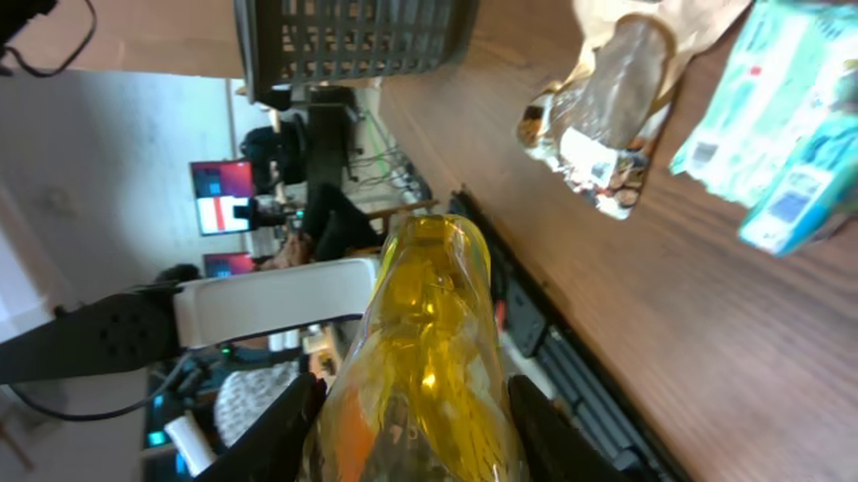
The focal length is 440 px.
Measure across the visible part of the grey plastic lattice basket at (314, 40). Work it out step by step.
Actual size ~ 26.5 cm
Opposite edges: (241, 48), (456, 48)
Size in pixels = 456 - 241 = 215 px
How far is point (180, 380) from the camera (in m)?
1.39
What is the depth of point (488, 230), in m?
0.56
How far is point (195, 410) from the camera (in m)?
1.43
